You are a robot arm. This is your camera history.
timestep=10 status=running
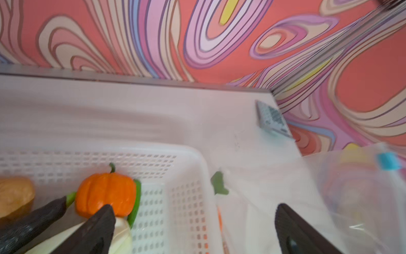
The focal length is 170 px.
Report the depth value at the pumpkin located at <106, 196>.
It's roughly 220 mm from the lens.
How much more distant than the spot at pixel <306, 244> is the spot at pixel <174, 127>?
349 mm.
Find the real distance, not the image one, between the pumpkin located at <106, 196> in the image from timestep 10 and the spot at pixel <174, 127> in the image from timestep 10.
They're about 225 mm apart.
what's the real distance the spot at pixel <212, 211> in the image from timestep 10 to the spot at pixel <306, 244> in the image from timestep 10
Straight line: 213 mm.
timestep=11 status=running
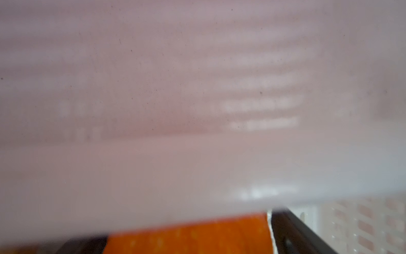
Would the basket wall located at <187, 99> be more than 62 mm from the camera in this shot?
Yes.
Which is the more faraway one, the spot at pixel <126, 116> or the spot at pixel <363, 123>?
The spot at pixel <363, 123> is deeper.
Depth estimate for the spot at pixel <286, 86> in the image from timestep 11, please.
That's 143 mm.
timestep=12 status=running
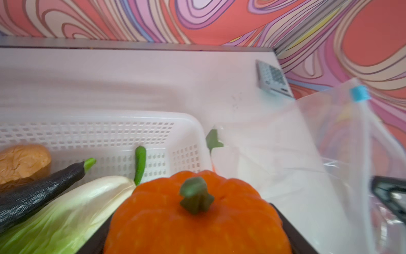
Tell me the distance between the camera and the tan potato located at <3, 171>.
It's about 206 mm away.
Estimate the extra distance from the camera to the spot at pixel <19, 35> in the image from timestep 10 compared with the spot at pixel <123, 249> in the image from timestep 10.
I'd say 56 mm.
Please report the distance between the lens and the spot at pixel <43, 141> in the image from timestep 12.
The spot at pixel <43, 141> in the image from timestep 12 sits about 233 mm away.
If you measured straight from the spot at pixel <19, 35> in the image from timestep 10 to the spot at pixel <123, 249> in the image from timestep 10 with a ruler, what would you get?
roughly 362 mm
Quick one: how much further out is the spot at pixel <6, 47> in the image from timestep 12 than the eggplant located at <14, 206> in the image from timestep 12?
108 mm behind.
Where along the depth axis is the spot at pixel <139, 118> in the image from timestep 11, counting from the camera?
I'd say 126 mm.
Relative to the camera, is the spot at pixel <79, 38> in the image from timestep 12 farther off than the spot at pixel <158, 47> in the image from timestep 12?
No.
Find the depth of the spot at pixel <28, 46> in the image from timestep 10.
It's roughly 288 mm from the lens.
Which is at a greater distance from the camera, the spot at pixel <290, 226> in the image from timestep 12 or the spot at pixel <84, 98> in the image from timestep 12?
It would be the spot at pixel <84, 98> in the image from timestep 12.
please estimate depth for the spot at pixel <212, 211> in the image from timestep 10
Depth: 271 mm.
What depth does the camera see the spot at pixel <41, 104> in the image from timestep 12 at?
Somewhere near 291 mm.
